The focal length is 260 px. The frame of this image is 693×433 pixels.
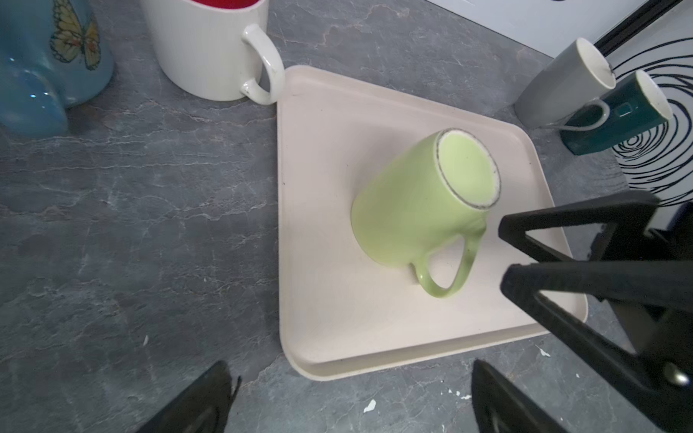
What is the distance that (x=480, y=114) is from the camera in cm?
39.0

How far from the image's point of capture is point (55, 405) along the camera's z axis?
0.457 ft

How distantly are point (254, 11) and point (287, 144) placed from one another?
94mm

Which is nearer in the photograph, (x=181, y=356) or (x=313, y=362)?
(x=181, y=356)

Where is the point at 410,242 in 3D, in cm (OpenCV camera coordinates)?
(4.9, 1.9, 19.6)

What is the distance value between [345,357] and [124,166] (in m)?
0.21

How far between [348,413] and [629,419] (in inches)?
14.59

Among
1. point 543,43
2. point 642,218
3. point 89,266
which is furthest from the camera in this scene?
point 543,43

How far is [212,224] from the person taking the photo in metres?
0.20

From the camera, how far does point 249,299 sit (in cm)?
19.1

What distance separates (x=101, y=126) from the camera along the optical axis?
19.4 centimetres

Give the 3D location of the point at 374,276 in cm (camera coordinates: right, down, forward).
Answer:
(2.6, 5.2, 23.3)

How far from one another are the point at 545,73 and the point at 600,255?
0.35m

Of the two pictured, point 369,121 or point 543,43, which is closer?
point 369,121

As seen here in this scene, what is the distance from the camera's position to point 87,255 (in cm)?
16.6

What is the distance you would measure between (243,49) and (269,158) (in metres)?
0.08

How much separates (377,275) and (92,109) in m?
0.25

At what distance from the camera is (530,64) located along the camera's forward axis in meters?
0.52

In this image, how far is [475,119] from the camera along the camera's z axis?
36.5 cm

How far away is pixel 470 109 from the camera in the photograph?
0.39 meters

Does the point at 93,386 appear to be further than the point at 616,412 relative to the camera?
No

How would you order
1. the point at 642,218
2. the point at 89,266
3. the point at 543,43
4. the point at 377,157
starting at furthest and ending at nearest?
the point at 543,43
the point at 377,157
the point at 89,266
the point at 642,218

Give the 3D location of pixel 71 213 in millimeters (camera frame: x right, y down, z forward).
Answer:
(-177, -1, 170)
